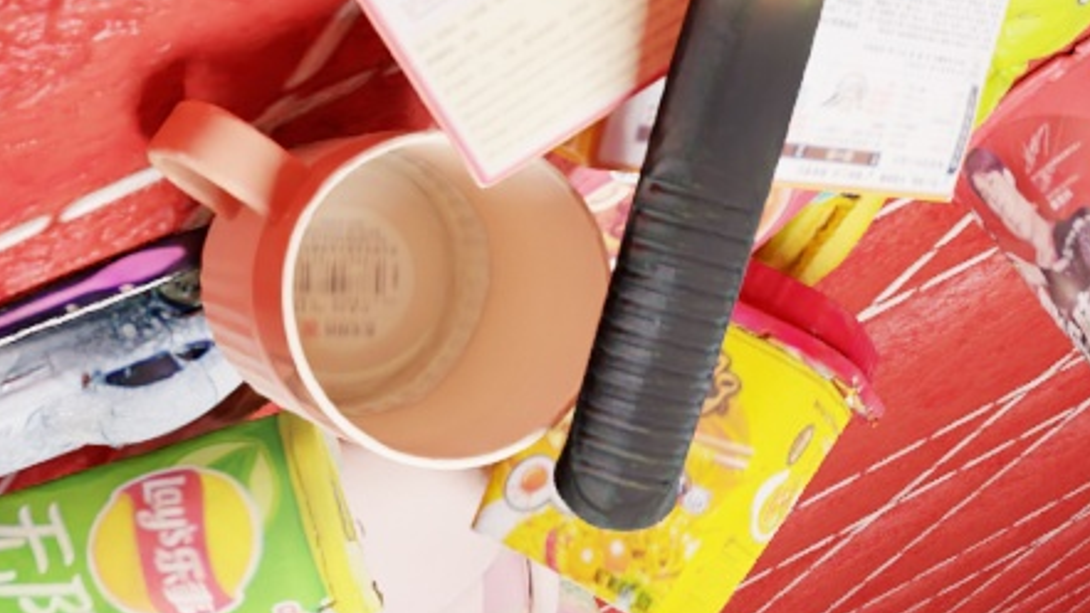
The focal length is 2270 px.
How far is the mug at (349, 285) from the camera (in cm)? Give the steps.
Opposite edges: (200, 279), (610, 279)
Actual size ≈ 10.6 cm
Apparent size = 610 − 200 = 410 px
Depth = focal length × actual size ÷ apparent size = 2270 × 10.6 ÷ 410 = 58.7 cm
